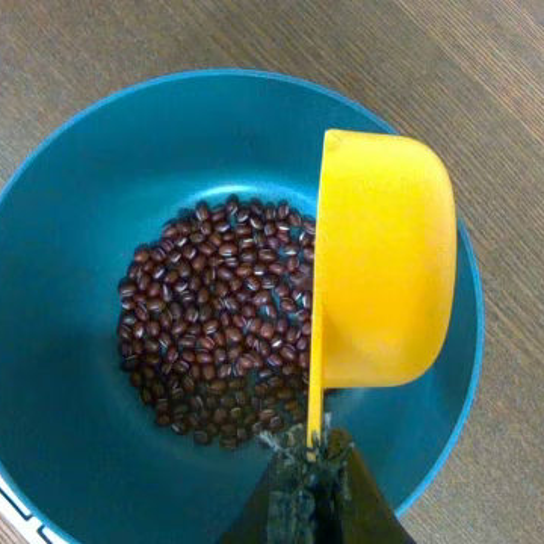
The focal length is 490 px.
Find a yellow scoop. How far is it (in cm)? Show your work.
Position in the image: (386, 209)
Edge pixels: (379, 386), (391, 137)
Span in pixels = sqrt((391 - 379)**2 + (386 - 137)**2) = 249 px
True span ~ 5.8 cm
Distance = focal length * true span / span in pixels = 490 * 5.8 / 249 = 11.4 cm
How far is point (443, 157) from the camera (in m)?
0.284
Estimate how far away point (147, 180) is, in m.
0.207
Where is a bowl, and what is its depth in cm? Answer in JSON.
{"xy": [204, 135], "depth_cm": 19.5}
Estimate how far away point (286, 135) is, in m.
0.195
